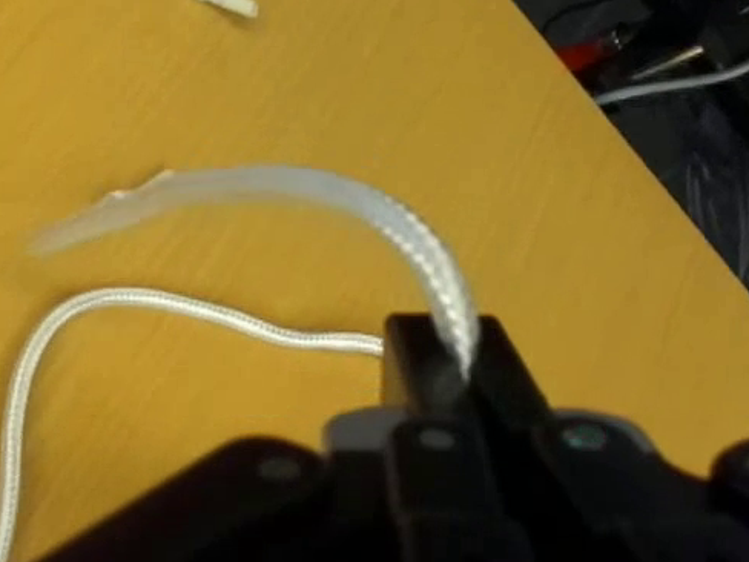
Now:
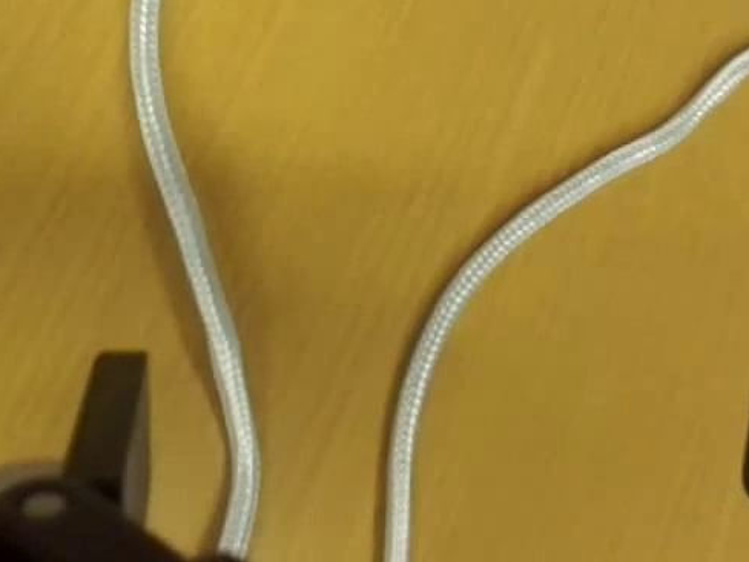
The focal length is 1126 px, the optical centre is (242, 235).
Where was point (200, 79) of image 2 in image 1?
out of view
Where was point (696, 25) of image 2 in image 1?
[227, 371]
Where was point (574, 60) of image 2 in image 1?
[107, 384]
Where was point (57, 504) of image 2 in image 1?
on the gripper
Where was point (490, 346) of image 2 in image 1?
out of view
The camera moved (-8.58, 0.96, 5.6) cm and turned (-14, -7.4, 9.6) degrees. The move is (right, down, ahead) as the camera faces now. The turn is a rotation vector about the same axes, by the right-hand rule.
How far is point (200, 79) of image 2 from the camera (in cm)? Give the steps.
Match in image 1: out of view, so can't triangulate
Depth by eye ≈ 26.7 cm
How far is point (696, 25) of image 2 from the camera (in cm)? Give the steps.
Match in image 1: (227, 371)
Lens distortion: small
Corrected for the turn = (227, 371) rotated by (14, 7.4, -9.6) degrees = (373, 84)
Shift in x = 373 − 696 = -323 px
Pixels from centre = 373 − 242 = 131 px
Depth = (focal length × move right − pixels from centre × move ahead) / shift = (1126 × (-8.58) − 131 × 5.6) / (-323) = (-9661.08 − 733.6) / (-323) = -10394.68 / (-323) = 32.2 cm
